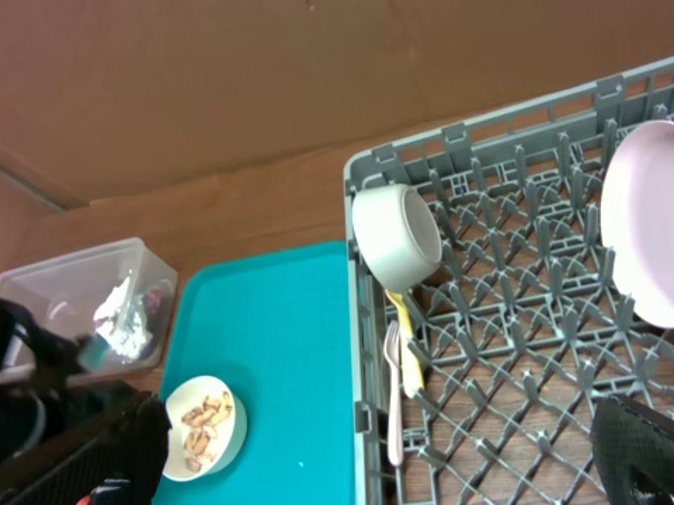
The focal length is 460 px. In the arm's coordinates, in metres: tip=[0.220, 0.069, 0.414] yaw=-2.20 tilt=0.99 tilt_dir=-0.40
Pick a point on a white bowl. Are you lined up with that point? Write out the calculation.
White bowl: at (398, 232)
Where the gripper would land if lowered straight down: (520, 495)
Gap right in the picture ~ -0.072 m
Gap up in the picture ~ 0.216 m
Picture right, in the arm's axes = (cos(yaw), sin(yaw)) = (cos(-2.20), sin(-2.20)) = (-0.589, -0.808)
Picture up, in the arm's axes = (-sin(yaw), cos(yaw)) = (0.808, -0.589)
Move = gap right * picture right + gap up * picture up = -0.072 * (-0.589, -0.808) + 0.216 * (0.808, -0.589) = (0.217, -0.069) m
Target = tip + move = (0.220, 0.069) + (0.217, -0.069) = (0.437, 0.000) m
Length of the move = sqrt(0.217**2 + (-0.069)**2) = 0.228 m
Lined up (within 0.02 m)? 0.228 >= 0.02, so no
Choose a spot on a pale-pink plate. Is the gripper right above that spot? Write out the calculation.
Pale-pink plate: at (671, 216)
Where the gripper would land if lowered straight down: (520, 495)
Gap right in the picture ~ 0.172 m
Gap up in the picture ~ 0.222 m
Picture right, in the arm's axes = (cos(yaw), sin(yaw)) = (cos(-2.20), sin(-2.20)) = (-0.589, -0.808)
Picture up, in the arm's axes = (-sin(yaw), cos(yaw)) = (0.808, -0.589)
Move = gap right * picture right + gap up * picture up = 0.172 * (-0.589, -0.808) + 0.222 * (0.808, -0.589) = (0.078, -0.270) m
Target = tip + move = (0.220, 0.069) + (0.078, -0.270) = (0.298, -0.201) m
Length of the move = sqrt(0.078**2 + (-0.270)**2) = 0.281 m
Lined up (within 0.02 m)? 0.281 >= 0.02, so no
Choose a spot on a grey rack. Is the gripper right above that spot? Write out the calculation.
Grey rack: at (524, 463)
Where the gripper would land if lowered straight down: (520, 495)
Gap right in the picture ~ 0.007 m
Gap up in the picture ~ 0.027 m
Picture right, in the arm's axes = (cos(yaw), sin(yaw)) = (cos(-2.20), sin(-2.20)) = (-0.589, -0.808)
Picture up, in the arm's axes = (-sin(yaw), cos(yaw)) = (0.808, -0.589)
Move = gap right * picture right + gap up * picture up = 0.007 * (-0.589, -0.808) + 0.027 * (0.808, -0.589) = (0.018, -0.022) m
Target = tip + move = (0.220, 0.069) + (0.018, -0.022) = (0.238, 0.047) m
Length of the move = sqrt(0.018**2 + (-0.022)**2) = 0.028 m
Lined up (within 0.02 m)? 0.028 >= 0.02, so no
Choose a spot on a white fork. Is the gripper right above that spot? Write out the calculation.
White fork: at (393, 400)
Where the gripper would land if lowered straight down: (520, 495)
Gap right in the picture ~ -0.120 m
Gap up in the picture ~ 0.092 m
Picture right, in the arm's axes = (cos(yaw), sin(yaw)) = (cos(-2.20), sin(-2.20)) = (-0.589, -0.808)
Picture up, in the arm's axes = (-sin(yaw), cos(yaw)) = (0.808, -0.589)
Move = gap right * picture right + gap up * picture up = -0.120 * (-0.589, -0.808) + 0.092 * (0.808, -0.589) = (0.145, 0.043) m
Target = tip + move = (0.220, 0.069) + (0.145, 0.043) = (0.365, 0.112) m
Length of the move = sqrt(0.145**2 + 0.043**2) = 0.151 m
Lined up (within 0.02 m)? 0.151 >= 0.02, so no
